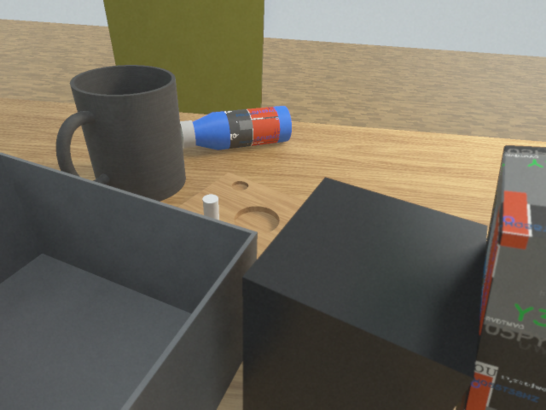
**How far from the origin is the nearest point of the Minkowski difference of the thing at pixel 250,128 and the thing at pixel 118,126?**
~1.8 cm

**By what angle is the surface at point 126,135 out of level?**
~90 degrees

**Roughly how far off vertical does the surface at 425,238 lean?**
~90 degrees

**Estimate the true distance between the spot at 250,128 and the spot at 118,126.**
~16.0 cm

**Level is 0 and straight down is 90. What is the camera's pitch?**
~36 degrees

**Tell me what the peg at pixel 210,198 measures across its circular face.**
~1.2 cm

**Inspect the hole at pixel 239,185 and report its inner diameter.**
~1.6 cm

